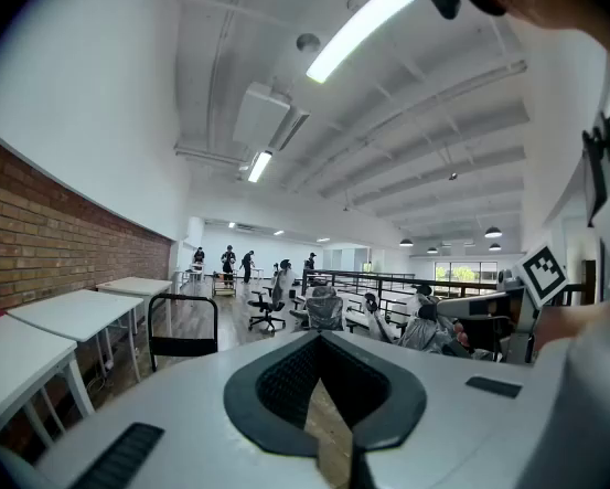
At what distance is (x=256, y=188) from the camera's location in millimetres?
4572

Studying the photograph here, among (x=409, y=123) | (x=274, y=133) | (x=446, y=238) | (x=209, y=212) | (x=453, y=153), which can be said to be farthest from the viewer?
(x=446, y=238)

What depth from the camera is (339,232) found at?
564.9cm

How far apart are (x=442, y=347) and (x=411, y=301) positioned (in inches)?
25.36

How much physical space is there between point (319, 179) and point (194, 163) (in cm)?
314.5

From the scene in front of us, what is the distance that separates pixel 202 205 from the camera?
3.897m

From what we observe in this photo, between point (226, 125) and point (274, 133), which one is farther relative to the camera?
point (226, 125)

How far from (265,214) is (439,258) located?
20.090ft

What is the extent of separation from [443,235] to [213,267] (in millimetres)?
8619

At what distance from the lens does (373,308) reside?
5.390 ft

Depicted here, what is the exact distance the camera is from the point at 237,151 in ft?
10.403

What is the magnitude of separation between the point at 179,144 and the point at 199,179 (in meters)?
1.758

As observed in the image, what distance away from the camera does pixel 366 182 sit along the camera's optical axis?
4.490 metres

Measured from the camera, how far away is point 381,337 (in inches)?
58.30

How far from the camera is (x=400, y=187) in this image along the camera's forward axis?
425.7 cm

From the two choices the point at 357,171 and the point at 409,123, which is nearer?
the point at 409,123

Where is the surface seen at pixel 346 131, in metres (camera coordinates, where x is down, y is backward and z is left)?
(-1.978, -2.560, -0.703)

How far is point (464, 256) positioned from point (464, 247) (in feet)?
1.201

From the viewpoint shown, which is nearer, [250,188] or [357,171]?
[357,171]

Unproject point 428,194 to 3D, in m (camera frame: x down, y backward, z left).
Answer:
(-1.625, -4.403, -3.877)

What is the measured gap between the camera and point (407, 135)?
98.56 inches

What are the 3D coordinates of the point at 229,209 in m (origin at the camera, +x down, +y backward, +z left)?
(-0.942, -4.208, 1.985)

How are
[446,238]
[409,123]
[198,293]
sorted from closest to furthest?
[409,123] → [198,293] → [446,238]
